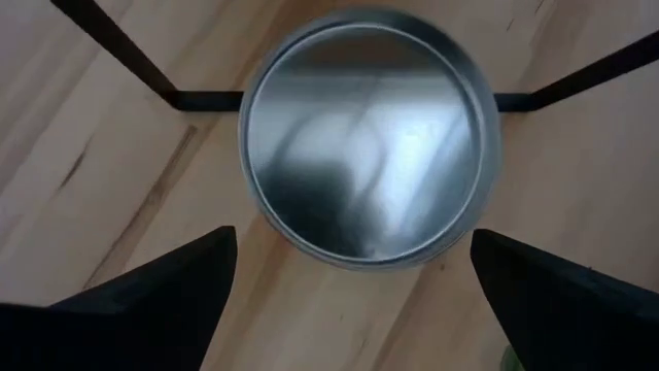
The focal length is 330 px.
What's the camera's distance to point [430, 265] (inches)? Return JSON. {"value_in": 7.3}
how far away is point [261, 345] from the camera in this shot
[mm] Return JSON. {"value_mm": 173}
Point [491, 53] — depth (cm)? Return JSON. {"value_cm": 19.8}
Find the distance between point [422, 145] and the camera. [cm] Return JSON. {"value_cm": 9.1}
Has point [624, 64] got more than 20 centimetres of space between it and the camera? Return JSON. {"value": false}
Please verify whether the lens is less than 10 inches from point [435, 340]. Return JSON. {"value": true}
